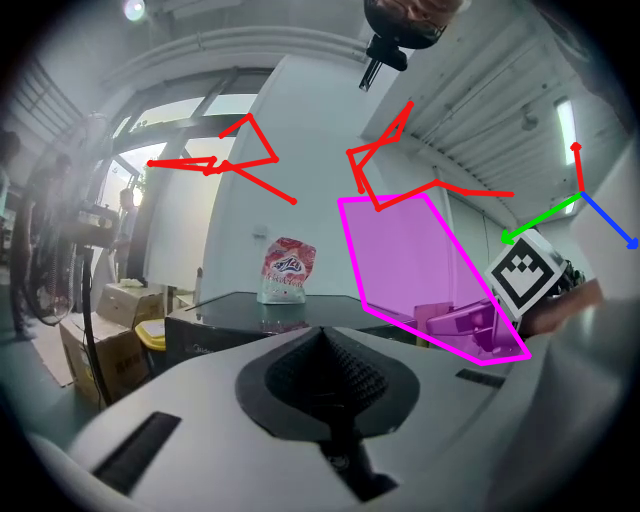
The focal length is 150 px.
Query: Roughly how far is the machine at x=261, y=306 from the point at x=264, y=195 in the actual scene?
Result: 895 mm
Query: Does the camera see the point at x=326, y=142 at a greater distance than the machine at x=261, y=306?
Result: yes
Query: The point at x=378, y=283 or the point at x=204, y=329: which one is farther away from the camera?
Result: the point at x=378, y=283
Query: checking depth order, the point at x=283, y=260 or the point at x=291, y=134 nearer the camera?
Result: the point at x=283, y=260
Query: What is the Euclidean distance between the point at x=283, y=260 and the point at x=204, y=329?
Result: 392 mm
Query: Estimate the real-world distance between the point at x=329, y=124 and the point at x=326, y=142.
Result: 289 mm
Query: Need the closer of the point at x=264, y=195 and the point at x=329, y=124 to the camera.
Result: the point at x=264, y=195
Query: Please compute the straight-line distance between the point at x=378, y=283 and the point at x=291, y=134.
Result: 1541 mm
